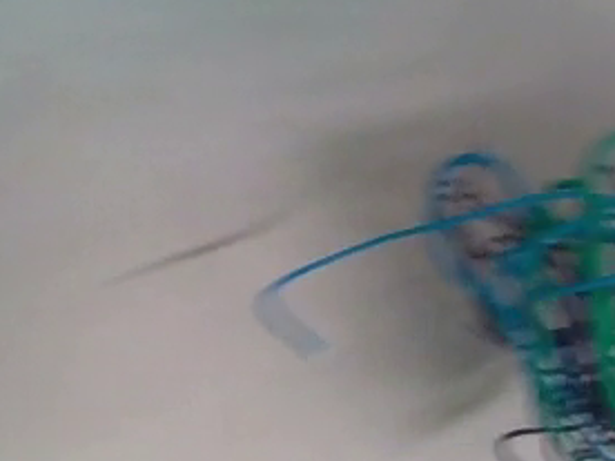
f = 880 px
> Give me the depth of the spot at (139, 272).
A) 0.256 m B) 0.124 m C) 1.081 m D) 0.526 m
A
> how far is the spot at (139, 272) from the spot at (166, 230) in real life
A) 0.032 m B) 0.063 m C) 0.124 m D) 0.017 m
D
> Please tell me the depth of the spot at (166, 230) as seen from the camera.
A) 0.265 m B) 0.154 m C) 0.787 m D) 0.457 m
A
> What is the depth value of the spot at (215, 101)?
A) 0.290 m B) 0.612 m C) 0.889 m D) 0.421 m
A
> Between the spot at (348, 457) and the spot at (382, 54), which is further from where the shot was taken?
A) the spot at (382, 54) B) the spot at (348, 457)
A
